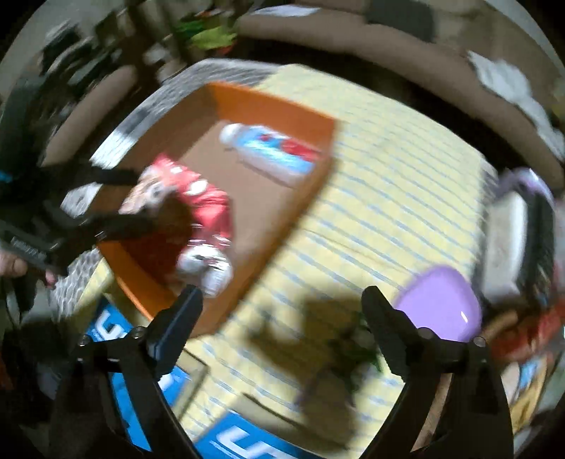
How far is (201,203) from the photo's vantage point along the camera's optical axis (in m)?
0.268

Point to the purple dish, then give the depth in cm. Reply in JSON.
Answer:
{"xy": [440, 304], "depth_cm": 22.2}

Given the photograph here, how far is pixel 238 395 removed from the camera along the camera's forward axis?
0.208 meters

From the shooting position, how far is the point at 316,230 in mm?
280

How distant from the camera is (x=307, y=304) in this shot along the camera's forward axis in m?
0.249

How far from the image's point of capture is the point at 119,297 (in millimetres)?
260

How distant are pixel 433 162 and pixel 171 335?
0.427 m

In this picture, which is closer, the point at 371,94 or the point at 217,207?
the point at 217,207

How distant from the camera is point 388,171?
0.307 metres

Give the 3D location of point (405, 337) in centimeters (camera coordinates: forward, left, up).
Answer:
(6.7, -4.8, -4.3)

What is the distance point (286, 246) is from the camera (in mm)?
275

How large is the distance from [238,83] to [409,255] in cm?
49.9

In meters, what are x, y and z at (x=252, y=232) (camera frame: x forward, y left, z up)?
(0.284, 0.039, -0.006)

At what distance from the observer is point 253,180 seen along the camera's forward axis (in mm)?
312

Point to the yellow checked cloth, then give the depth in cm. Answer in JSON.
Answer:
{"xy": [388, 170], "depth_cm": 30.8}

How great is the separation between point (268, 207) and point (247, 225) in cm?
3.9

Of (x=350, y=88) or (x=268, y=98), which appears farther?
(x=350, y=88)

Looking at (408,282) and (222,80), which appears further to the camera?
(222,80)
